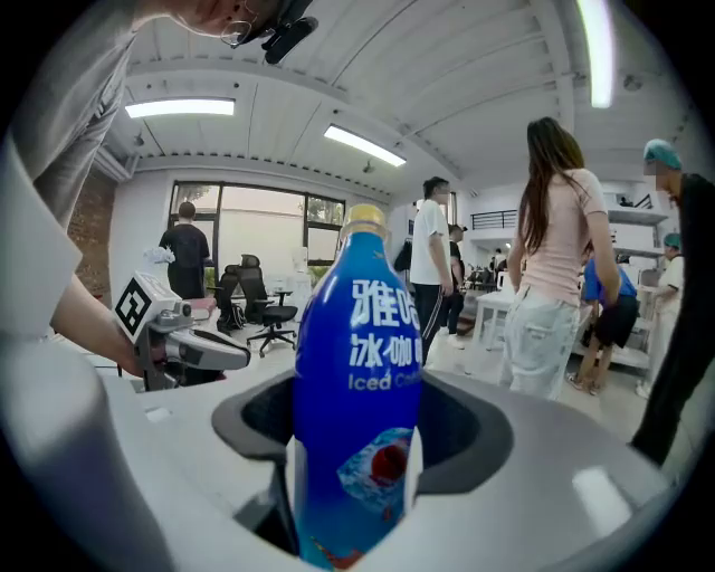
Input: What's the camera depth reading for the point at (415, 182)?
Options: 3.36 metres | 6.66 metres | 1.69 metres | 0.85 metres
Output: 3.36 metres
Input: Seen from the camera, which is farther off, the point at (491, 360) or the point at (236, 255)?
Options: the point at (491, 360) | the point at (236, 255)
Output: the point at (236, 255)
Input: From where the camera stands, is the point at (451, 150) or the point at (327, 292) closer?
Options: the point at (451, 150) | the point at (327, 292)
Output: the point at (327, 292)
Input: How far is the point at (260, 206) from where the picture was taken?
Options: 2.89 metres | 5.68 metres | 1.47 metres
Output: 2.89 metres
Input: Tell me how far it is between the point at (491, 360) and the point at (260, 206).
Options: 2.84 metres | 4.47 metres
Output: 4.47 metres
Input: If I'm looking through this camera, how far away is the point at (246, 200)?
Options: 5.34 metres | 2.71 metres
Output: 2.71 metres
